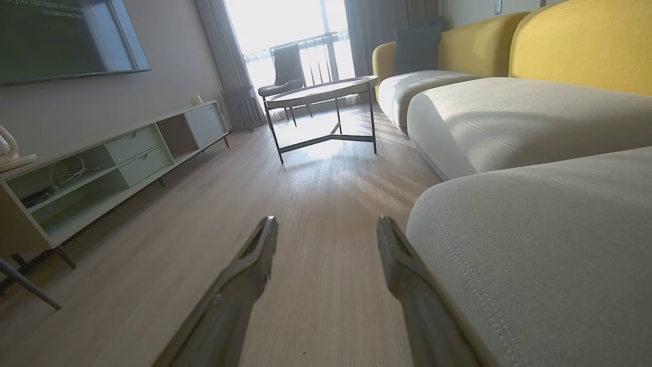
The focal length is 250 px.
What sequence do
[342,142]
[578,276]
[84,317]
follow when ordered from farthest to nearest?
[342,142] → [84,317] → [578,276]

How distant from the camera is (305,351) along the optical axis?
0.593 meters

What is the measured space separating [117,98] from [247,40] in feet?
6.469

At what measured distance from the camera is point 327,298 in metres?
0.716

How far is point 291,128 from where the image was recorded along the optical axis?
2.817 meters

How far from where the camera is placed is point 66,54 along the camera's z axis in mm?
1612

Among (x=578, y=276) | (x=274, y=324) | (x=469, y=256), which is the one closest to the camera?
(x=578, y=276)

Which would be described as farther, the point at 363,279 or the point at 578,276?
the point at 363,279

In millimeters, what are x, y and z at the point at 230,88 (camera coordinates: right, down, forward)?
(-1301, -1283, 3430)

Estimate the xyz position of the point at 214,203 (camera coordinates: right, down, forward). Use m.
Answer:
(-0.671, 0.128, 1.512)

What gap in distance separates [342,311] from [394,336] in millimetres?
147

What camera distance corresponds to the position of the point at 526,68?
1.231 m

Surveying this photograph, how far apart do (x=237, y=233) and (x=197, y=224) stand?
0.326 metres

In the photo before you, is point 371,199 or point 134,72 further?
point 134,72

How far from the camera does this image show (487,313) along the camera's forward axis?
27.0cm

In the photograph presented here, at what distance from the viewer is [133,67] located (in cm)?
212.2

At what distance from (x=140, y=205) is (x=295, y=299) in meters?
1.586

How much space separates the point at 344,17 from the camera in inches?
130.70

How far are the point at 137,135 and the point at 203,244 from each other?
0.980 m

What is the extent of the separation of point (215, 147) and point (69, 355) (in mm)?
2396

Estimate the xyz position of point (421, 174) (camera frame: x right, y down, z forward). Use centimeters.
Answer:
(47.5, -3.6, 123.9)

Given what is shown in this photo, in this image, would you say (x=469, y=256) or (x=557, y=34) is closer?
(x=469, y=256)

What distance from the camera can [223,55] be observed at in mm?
3282
